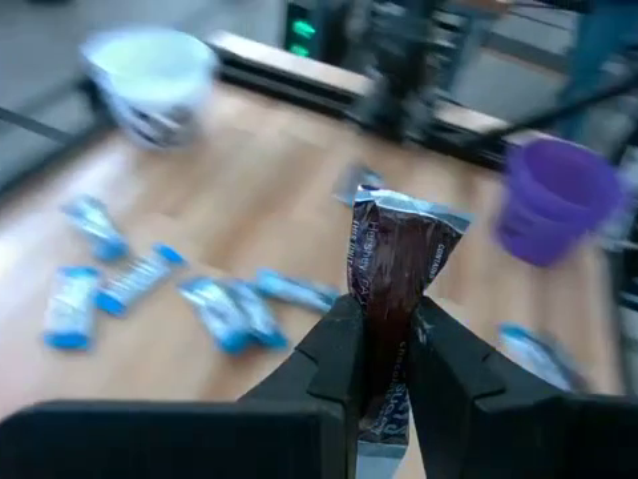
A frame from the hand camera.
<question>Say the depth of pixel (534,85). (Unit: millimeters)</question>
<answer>~3023 mm</answer>
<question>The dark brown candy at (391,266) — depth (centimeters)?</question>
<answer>~9.6 cm</answer>
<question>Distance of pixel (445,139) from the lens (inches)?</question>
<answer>~27.9 in</answer>
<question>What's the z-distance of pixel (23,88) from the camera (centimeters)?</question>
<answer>~218.8 cm</answer>
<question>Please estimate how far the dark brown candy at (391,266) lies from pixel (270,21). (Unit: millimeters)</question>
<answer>~3473 mm</answer>
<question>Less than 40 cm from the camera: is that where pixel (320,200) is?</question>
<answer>no</answer>
